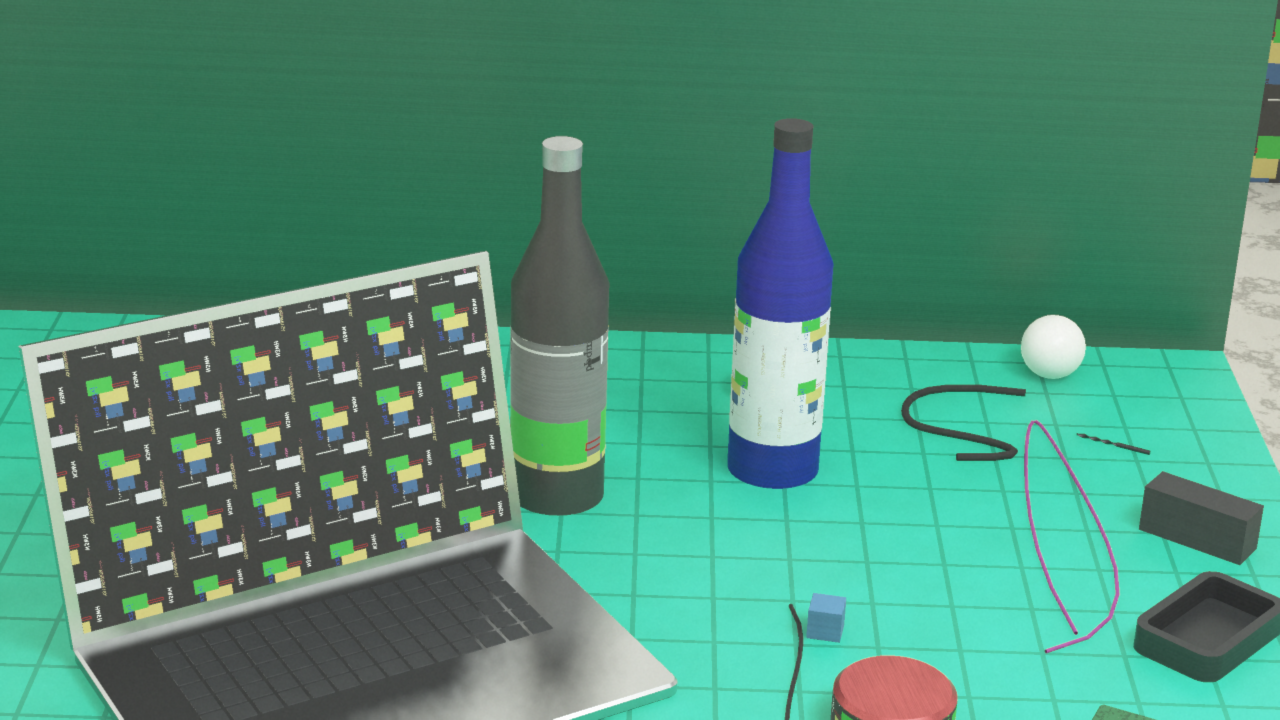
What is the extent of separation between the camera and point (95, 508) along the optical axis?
65.70 inches

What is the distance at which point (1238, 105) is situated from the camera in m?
2.13

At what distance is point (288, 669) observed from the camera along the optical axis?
166.0cm

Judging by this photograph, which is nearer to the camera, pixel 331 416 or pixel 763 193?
pixel 331 416

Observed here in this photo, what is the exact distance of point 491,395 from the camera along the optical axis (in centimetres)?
181.3

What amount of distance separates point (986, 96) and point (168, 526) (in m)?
0.85

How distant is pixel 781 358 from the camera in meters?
1.88

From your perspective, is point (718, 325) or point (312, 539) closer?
point (312, 539)

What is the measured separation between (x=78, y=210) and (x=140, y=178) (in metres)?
0.07

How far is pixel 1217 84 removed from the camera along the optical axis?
2118mm

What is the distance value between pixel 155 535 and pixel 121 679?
10.9cm

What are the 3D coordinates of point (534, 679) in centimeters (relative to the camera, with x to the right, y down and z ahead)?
(-7.4, 22.3, 165.8)

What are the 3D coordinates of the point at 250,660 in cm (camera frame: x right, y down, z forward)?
(-27.4, 21.1, 166.9)

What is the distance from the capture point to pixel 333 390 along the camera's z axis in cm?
174.7

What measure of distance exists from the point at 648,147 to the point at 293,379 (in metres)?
0.54

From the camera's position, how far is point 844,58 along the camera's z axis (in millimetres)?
2114

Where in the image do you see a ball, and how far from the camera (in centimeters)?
[1053,346], 209.5 centimeters

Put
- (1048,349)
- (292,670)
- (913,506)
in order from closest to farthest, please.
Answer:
(292,670)
(913,506)
(1048,349)
